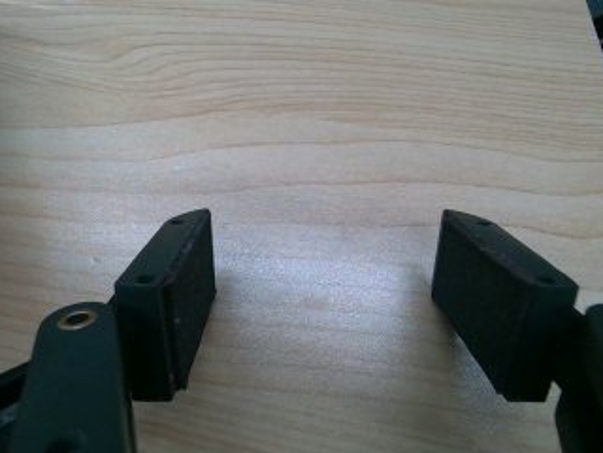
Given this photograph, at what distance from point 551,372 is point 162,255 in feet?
0.229

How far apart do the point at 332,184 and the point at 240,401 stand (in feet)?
0.214

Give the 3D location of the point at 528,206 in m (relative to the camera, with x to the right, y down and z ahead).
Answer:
(0.067, -0.006, 0.121)

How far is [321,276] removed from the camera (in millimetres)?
110

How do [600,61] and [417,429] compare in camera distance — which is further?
[600,61]

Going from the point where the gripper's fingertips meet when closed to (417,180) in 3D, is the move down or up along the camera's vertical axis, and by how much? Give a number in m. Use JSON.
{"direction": "up", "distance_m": 0.020}

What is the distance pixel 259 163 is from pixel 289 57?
0.160ft

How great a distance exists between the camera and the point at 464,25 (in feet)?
0.526

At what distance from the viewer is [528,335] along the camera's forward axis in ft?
0.229

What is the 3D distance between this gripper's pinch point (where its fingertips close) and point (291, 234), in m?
0.010

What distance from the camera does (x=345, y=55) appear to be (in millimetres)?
151

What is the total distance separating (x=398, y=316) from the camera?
105 millimetres

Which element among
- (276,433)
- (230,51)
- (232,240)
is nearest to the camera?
(276,433)

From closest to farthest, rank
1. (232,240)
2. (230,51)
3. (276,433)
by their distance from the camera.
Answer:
(276,433) < (232,240) < (230,51)

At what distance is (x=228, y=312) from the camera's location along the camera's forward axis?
0.343 ft

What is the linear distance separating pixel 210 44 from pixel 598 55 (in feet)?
0.476

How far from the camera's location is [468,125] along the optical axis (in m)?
0.136

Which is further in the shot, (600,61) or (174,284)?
(600,61)

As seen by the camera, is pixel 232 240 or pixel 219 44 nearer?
pixel 232 240

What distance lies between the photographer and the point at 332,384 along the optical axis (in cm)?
9.7

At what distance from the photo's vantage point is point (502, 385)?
0.244ft

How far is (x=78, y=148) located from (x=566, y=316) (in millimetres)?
136

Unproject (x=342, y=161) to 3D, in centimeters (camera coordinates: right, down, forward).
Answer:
(1.2, -2.0, 12.8)

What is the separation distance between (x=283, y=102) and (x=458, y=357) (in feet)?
0.310

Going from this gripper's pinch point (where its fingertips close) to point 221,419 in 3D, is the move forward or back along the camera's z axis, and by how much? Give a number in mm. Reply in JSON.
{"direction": "back", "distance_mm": 20}

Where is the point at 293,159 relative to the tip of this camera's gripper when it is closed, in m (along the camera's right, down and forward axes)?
(-0.009, -0.027, 0.015)

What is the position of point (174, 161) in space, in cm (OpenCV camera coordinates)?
(-4.0, -2.0, 12.7)
